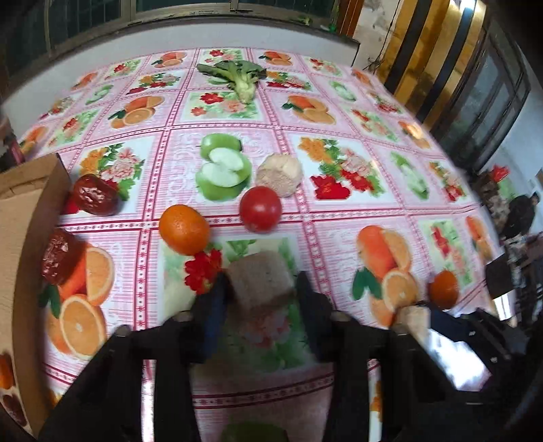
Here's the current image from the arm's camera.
Prompt: What's the camera's distance to the spot at pixel x=116, y=373? Report lengths in cm. Roughly is fine.
Response: Around 4 centimeters

Prompt: If I'm looking through this camera, how far away is the spot at pixel x=227, y=262? Report lengths in cm. Roughly is fine.
Response: Around 14 centimeters

Prompt: Find the depth of the spot at pixel x=188, y=341. Report lengths in cm. Roughly is fine.
Response: Around 7 centimeters

Prompt: Kindly provide the distance between the spot at pixel x=384, y=156 and the spot at pixel x=116, y=373. Report lengths in cm. Roughly is fine.
Response: Around 32 centimeters

Prompt: distance from camera to the spot at pixel x=173, y=174? Report lengths in cm. Roughly is fine.
Response: Around 17 centimeters

Prompt: How far back from the lens is the spot at pixel x=384, y=156? Report lengths in cm. Roughly is fine.
Response: Around 24 centimeters

